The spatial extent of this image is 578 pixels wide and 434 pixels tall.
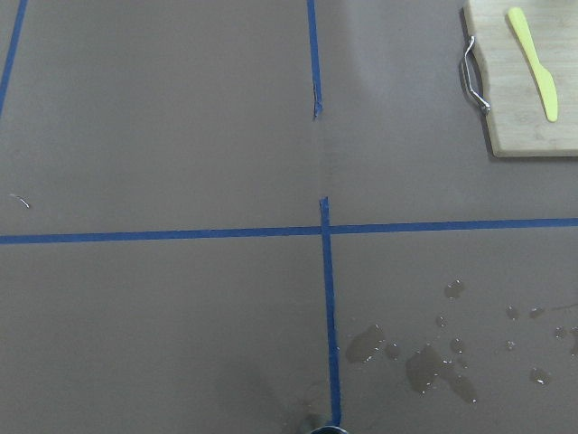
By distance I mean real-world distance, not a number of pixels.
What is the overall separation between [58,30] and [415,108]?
19.17 inches

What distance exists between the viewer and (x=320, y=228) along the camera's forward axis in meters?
0.481

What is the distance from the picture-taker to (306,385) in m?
0.427

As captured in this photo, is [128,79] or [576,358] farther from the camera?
[128,79]

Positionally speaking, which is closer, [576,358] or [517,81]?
[576,358]

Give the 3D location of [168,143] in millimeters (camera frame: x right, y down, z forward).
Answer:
(-147, -93, 512)

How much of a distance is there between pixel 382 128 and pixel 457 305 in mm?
227

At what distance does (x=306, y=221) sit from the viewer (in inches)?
19.04

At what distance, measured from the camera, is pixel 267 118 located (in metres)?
0.526

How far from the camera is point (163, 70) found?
0.546 metres

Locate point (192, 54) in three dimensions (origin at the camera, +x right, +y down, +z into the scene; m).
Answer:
(-0.127, -0.218, 0.555)

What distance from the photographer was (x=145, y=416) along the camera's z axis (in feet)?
1.363

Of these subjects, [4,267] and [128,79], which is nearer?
[4,267]

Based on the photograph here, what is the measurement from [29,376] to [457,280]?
461 millimetres

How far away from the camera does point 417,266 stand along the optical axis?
0.469m

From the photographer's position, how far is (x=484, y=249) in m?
0.477

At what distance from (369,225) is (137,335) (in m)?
0.280

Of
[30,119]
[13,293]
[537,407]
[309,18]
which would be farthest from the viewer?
[309,18]

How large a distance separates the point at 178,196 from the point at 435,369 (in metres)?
0.339

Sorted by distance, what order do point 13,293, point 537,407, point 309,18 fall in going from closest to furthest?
point 537,407
point 13,293
point 309,18

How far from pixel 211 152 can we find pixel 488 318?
0.365 m

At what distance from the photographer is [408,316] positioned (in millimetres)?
451

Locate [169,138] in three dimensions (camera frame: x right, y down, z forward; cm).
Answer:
(-14.7, -9.9, 51.4)
